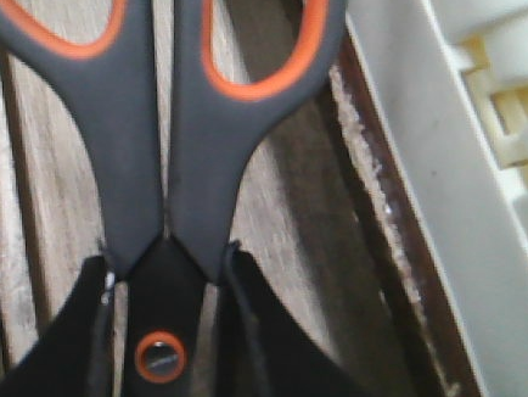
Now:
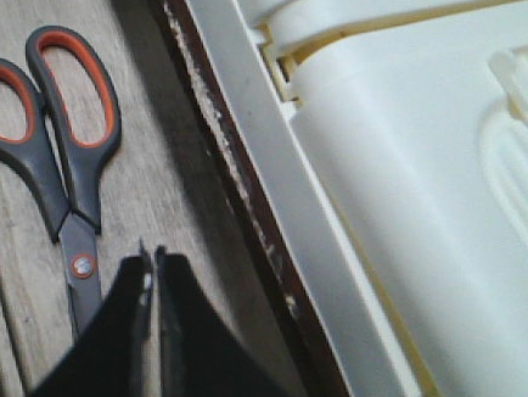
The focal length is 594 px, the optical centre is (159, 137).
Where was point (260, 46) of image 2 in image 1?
[464, 73]
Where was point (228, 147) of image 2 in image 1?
[388, 216]
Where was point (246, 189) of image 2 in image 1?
[414, 283]
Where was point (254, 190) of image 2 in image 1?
[428, 287]
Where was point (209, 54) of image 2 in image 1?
[369, 74]
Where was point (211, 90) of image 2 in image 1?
[367, 127]
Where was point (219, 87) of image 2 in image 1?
[381, 124]
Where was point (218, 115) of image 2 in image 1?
[378, 167]
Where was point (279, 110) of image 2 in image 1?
[493, 180]
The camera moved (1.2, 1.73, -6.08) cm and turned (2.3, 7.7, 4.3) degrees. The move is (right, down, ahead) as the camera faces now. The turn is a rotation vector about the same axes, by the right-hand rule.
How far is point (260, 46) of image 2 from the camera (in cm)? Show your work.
Same point in image 1: (464, 73)
Lens distortion: small
Corrected for the turn = (464, 73) rotated by (-2.3, -7.7, -4.3) degrees = (364, 82)
Parallax in x = 364 - 260 = 104 px
Pixels from centre = 364 - 159 = 205 px
Depth = (focal length × move right - pixels from centre × move ahead) / parallax = (594 × 1.2 - 205 × (-6.08)) / 104 = (712.8 - (-1246.4)) / 104 = 1959.2 / 104 = 18.8 cm
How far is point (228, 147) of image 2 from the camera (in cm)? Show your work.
Same point in image 1: (388, 216)
Lens distortion: small
Corrected for the turn = (388, 216) rotated by (-2.3, -7.7, -4.3) degrees = (307, 223)
Parallax in x = 307 - 228 = 79 px
Pixels from centre = 307 - 159 = 148 px
Depth = (focal length × move right - pixels from centre × move ahead) / parallax = (594 × 1.2 - 148 × (-6.08)) / 79 = (712.8 - (-899.84)) / 79 = 1612.64 / 79 = 20.4 cm
